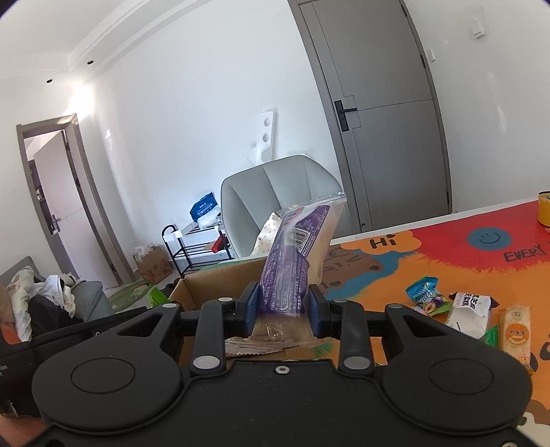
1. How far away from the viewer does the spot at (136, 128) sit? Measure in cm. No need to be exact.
Approx. 199 cm
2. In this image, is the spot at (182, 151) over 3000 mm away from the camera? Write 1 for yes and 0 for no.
0
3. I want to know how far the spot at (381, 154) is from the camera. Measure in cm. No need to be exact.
Approx. 171 cm
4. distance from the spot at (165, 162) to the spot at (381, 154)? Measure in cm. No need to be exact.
Approx. 179 cm
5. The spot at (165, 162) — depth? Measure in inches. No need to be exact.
Approx. 81 in
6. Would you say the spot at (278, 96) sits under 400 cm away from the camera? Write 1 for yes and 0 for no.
1
